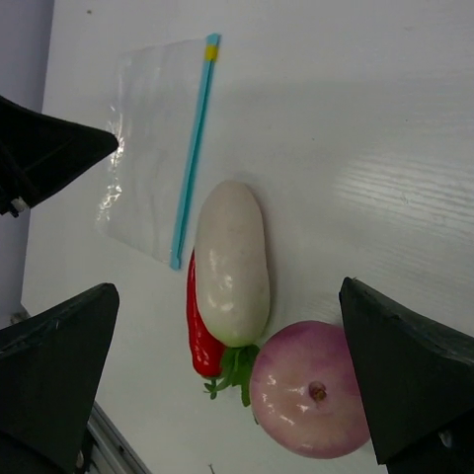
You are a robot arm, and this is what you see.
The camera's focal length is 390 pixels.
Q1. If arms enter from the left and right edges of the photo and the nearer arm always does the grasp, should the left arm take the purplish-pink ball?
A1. no

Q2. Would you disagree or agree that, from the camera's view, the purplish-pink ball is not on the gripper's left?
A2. agree

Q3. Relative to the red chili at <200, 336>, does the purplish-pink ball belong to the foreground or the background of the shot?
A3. the foreground

